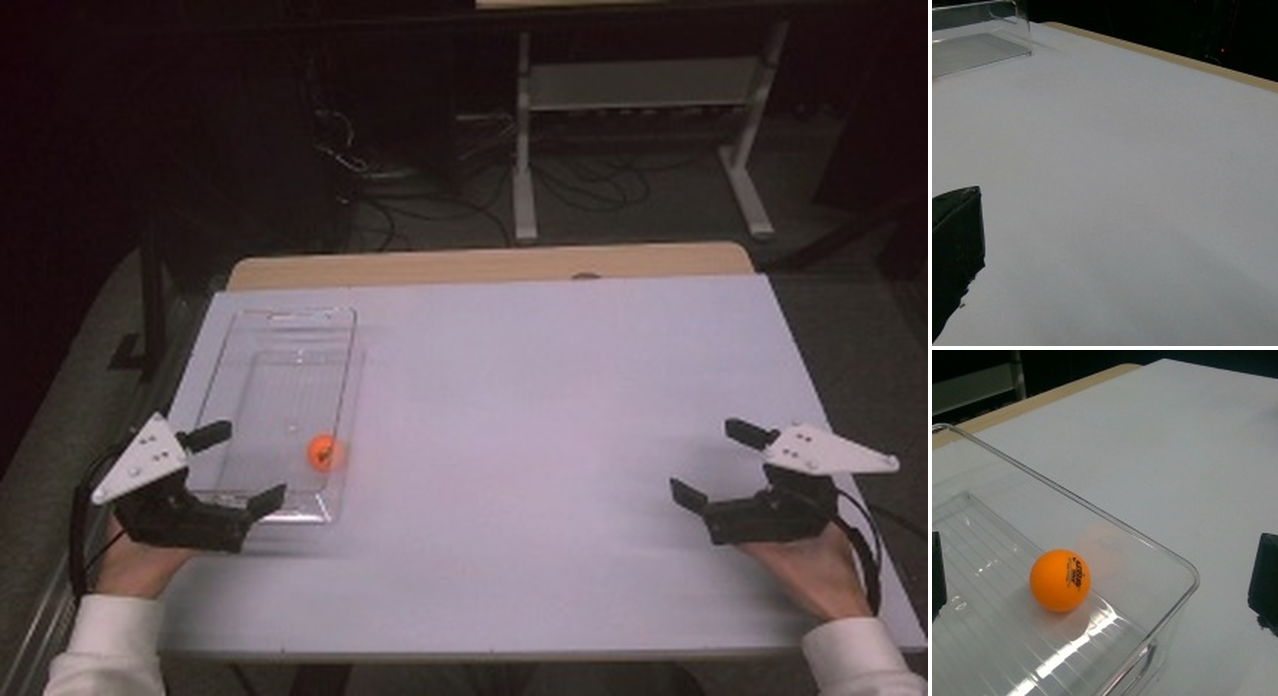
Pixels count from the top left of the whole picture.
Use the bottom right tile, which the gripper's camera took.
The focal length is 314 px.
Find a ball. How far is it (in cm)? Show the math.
Pixel: (1061, 581)
Opposite edges: (1036, 600), (1084, 561)
Size in pixels = sqrt((1084 - 1036)**2 + (600 - 561)**2) = 62 px
True size ~ 4.0 cm
Distance from the camera = focal length * true size / size in pixels = 314 * 4.0 / 62 = 20.3 cm
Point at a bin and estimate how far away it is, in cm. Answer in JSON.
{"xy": [1066, 497], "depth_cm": 19.8}
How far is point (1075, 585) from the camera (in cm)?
19.5
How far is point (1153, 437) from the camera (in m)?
0.417
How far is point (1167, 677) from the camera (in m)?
0.187
